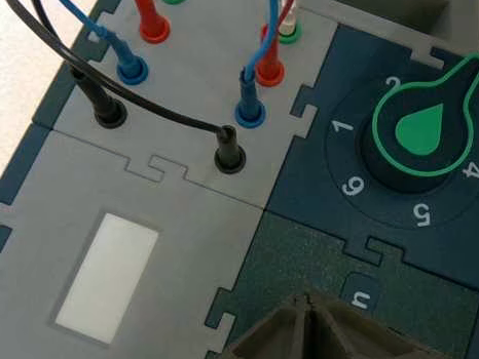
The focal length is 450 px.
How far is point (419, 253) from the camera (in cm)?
19.0
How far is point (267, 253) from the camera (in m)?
0.19
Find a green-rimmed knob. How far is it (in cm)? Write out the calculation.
Pixel: (416, 147)
Opposite edges: (373, 112), (473, 127)
Size in the image = sqrt((473 - 373)**2 + (127 - 112)**2) = 101 px
Actual size ~ 4.1 cm
Depth = focal length * actual size / size in the image = 450 * 4.1 / 101 = 18.3 cm
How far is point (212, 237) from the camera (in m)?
0.19
